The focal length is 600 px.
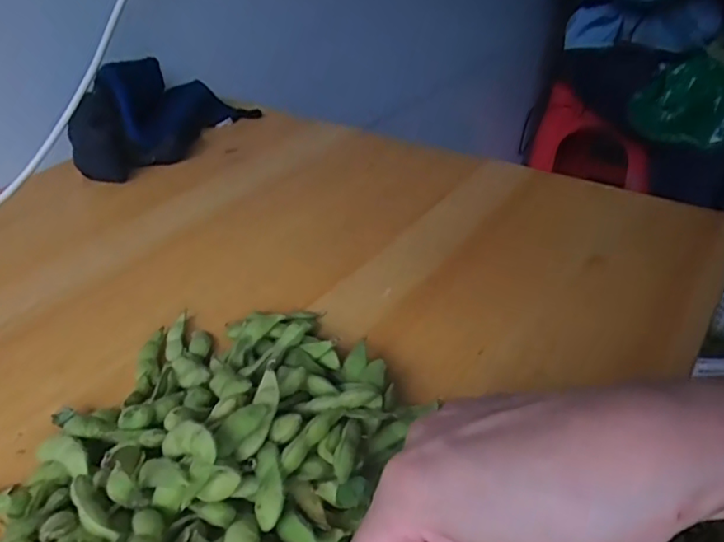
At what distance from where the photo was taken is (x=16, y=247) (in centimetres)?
47.4

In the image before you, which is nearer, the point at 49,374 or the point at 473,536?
the point at 473,536

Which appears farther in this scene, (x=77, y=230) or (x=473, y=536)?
(x=77, y=230)

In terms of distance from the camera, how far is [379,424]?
0.946ft

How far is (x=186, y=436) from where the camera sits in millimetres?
248

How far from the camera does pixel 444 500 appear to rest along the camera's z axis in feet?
0.604

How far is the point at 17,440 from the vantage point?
1.051ft

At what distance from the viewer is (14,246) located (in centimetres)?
47.4

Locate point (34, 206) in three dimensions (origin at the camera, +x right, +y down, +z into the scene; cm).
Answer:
(-28.0, -5.5, 51.1)

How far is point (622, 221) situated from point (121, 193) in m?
0.437

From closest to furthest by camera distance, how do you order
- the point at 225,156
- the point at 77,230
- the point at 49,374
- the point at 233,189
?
the point at 49,374 → the point at 77,230 → the point at 233,189 → the point at 225,156

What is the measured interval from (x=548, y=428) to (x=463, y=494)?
3.3 centimetres

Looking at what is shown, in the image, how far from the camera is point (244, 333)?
35.1 cm

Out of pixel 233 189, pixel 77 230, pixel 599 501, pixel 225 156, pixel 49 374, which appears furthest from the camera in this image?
pixel 225 156

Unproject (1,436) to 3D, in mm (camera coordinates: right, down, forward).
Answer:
(-195, 90, 322)

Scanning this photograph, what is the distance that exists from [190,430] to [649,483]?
0.560 feet

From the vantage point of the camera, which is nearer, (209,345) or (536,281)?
(209,345)

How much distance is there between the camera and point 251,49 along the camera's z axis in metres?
0.728

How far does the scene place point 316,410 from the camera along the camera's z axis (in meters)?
0.283

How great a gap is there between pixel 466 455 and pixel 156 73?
0.536 meters

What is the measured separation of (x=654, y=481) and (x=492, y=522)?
0.154 feet

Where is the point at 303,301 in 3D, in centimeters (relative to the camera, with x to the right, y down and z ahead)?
(-4.1, 2.1, 41.5)

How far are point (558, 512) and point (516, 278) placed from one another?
26.5 centimetres
